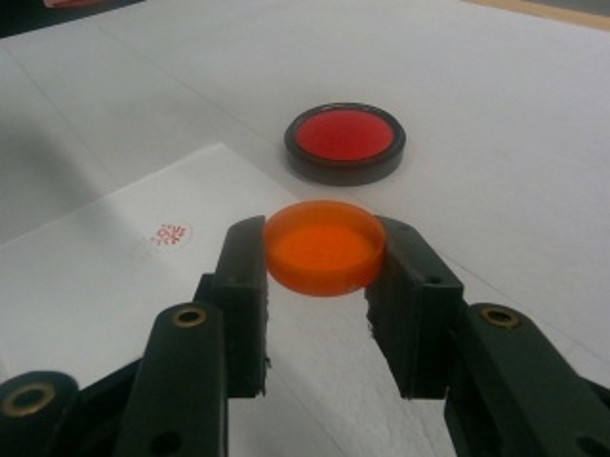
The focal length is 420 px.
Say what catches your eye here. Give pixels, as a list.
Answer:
- flat orange cap [323,246]

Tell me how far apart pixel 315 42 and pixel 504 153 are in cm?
20.4

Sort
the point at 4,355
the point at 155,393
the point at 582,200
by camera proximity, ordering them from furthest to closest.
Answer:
the point at 582,200, the point at 4,355, the point at 155,393

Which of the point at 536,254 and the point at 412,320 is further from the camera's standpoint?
the point at 536,254

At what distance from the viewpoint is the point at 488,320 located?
0.07 meters

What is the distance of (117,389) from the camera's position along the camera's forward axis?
0.06 m

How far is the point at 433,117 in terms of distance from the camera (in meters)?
0.27

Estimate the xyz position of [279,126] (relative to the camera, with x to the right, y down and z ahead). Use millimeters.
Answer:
(-17, -67, 272)

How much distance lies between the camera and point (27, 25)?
0.45 metres

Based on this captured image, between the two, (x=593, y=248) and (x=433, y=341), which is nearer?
(x=433, y=341)

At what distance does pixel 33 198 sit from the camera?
22.9 centimetres

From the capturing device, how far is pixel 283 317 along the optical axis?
0.17 metres

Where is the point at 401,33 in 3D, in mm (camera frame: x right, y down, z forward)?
(85, -174, 373)

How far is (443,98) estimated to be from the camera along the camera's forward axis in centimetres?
28.8

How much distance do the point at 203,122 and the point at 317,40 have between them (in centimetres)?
15.5

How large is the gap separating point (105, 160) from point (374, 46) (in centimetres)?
23.9

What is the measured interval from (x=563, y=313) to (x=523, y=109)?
159 millimetres

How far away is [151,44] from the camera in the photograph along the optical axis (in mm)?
386
